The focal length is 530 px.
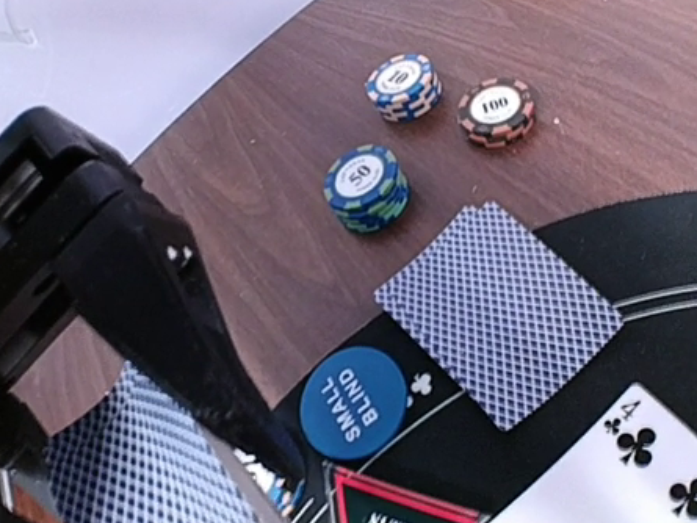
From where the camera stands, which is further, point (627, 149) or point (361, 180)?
point (361, 180)

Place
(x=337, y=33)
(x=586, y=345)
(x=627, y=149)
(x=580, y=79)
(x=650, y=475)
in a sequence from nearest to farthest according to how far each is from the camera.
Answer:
(x=650, y=475) → (x=586, y=345) → (x=627, y=149) → (x=580, y=79) → (x=337, y=33)

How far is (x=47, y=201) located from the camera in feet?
0.294

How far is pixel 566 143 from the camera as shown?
0.236 metres

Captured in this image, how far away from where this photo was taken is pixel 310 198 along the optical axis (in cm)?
29.6

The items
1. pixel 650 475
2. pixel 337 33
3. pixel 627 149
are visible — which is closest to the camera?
pixel 650 475

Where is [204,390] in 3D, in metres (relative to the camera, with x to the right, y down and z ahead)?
(-0.030, 0.027, 0.105)

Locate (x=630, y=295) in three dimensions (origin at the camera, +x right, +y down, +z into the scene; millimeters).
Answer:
(109, 12, 185)

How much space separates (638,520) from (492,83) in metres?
0.217

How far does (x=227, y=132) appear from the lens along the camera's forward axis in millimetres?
374

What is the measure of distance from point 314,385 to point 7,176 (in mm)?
162

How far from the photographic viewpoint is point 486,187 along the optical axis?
246mm

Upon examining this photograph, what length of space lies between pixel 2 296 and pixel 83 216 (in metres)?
0.024

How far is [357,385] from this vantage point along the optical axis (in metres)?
0.217

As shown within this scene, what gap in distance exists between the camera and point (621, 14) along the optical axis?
0.261 m

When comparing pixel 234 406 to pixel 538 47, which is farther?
pixel 538 47

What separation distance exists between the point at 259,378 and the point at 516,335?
123 millimetres

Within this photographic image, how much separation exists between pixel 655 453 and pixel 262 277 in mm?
207

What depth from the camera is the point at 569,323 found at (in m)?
0.190

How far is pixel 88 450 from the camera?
0.410 feet

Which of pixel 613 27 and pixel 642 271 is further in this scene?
pixel 613 27

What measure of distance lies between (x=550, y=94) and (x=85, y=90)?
38.1 centimetres

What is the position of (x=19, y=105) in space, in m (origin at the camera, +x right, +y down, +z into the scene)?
(-0.294, -0.142, 0.400)
